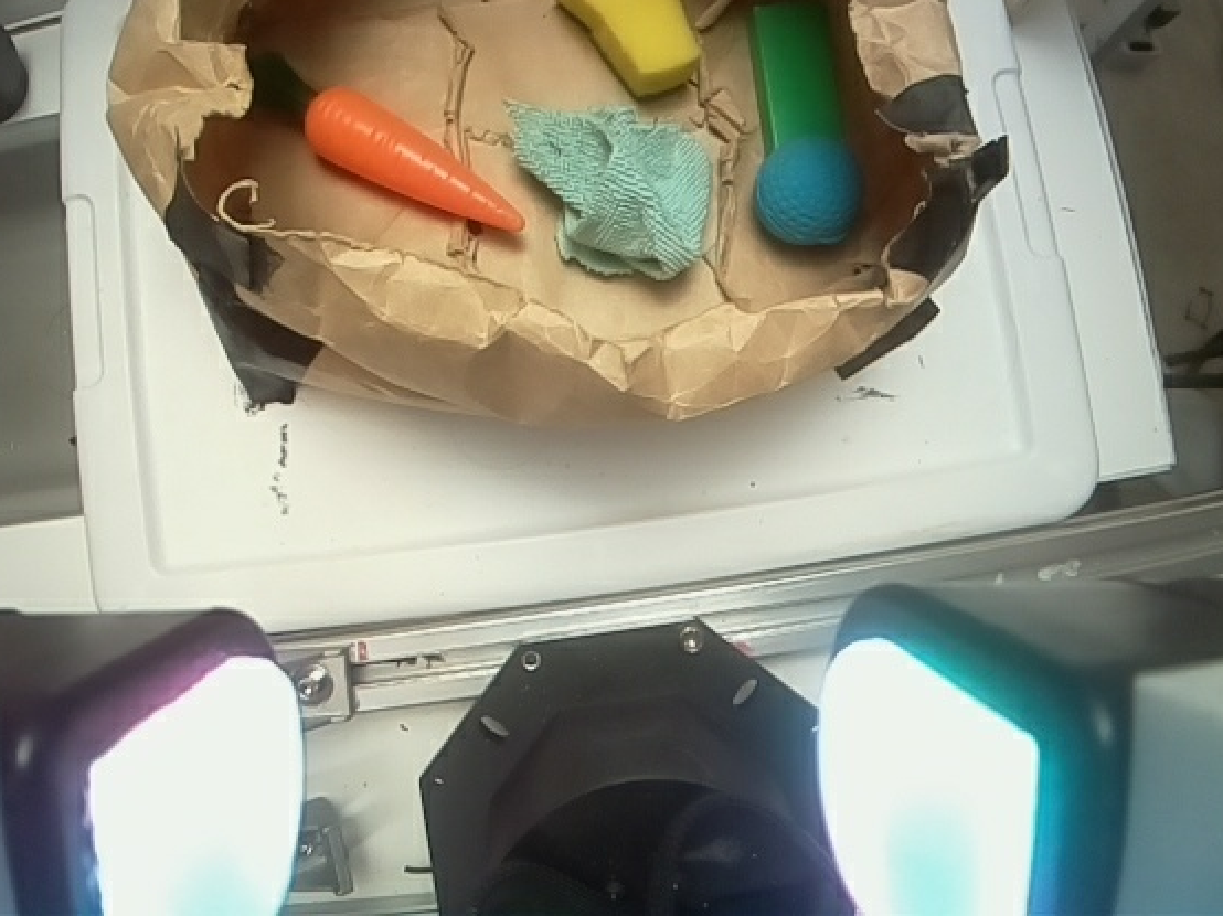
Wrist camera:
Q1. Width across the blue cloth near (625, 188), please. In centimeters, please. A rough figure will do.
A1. I'd say 6 cm.

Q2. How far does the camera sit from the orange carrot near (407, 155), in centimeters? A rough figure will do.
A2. The orange carrot near (407, 155) sits about 28 cm away.

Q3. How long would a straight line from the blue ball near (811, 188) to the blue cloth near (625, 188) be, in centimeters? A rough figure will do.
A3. About 7 cm, straight-line.

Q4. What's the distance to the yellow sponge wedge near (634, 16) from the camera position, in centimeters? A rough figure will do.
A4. I'd estimate 28 cm.

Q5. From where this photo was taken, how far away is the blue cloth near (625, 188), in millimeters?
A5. 261 mm, roughly.

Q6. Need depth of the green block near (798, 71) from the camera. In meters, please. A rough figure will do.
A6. The depth is 0.28 m.

